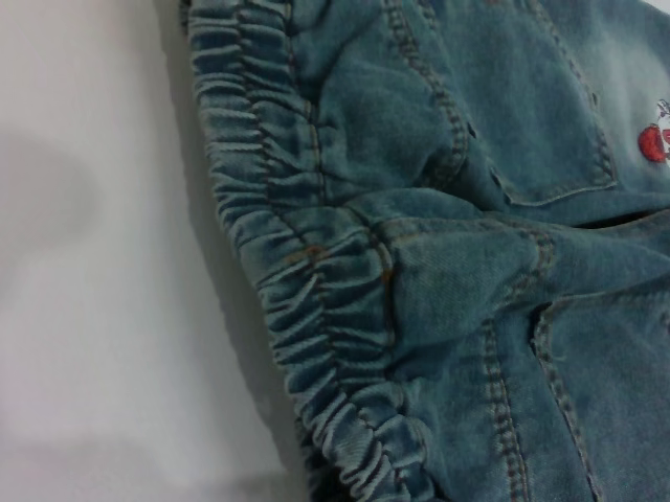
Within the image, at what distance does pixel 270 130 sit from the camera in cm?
21.1

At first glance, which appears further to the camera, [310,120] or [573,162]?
[573,162]

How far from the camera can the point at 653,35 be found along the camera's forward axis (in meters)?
0.413

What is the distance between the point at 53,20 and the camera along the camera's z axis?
0.201 m

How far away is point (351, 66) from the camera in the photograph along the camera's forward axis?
23.3cm

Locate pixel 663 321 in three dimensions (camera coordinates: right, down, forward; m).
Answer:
(0.159, 0.032, 0.305)

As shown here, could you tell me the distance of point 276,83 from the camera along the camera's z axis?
0.727 feet

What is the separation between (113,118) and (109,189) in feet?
0.080

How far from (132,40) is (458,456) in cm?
17.6

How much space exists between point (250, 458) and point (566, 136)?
0.226 meters

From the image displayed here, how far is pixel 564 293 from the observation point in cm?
24.6

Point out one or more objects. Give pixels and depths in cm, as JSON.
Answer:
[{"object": "gathered waistband", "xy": [303, 271], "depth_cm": 18.8}, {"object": "pocket", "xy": [545, 115], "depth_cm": 31.7}]

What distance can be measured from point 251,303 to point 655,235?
0.192m

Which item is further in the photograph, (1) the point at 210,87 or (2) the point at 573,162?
(2) the point at 573,162

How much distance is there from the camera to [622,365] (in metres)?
0.277

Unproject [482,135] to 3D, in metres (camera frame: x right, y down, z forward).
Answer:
(0.068, -0.053, 0.284)

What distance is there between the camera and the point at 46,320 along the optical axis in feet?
0.569
